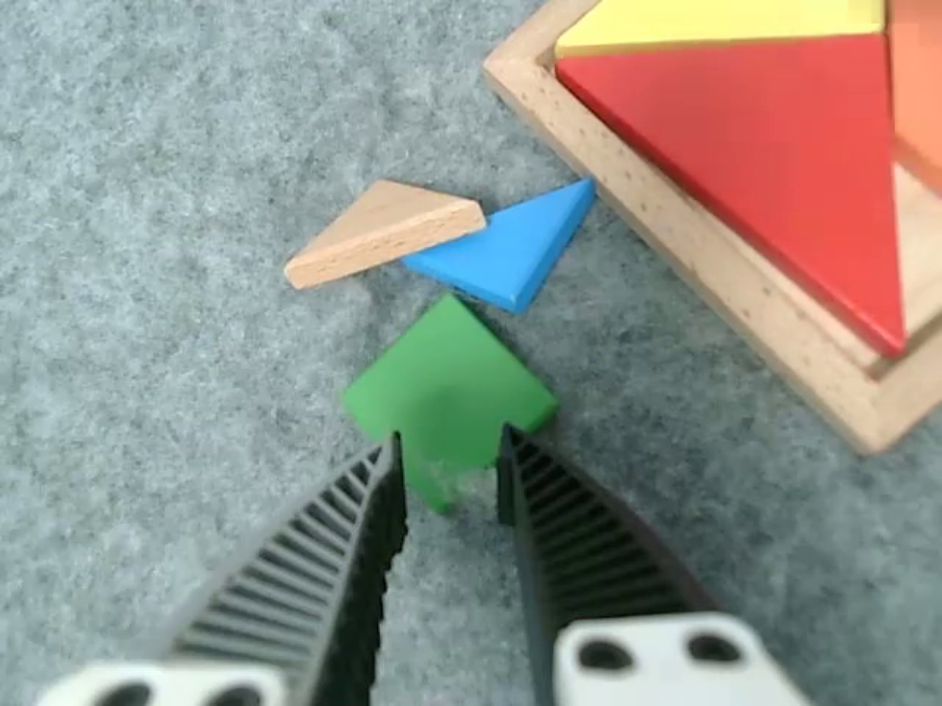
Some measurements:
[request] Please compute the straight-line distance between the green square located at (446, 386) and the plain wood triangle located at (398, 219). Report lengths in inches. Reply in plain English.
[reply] Measured point to point, the green square located at (446, 386) and the plain wood triangle located at (398, 219) are 1.4 in apart.
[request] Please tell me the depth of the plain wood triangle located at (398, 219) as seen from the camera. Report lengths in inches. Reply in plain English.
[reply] From where the picture was taken, the plain wood triangle located at (398, 219) is about 5.4 in away.
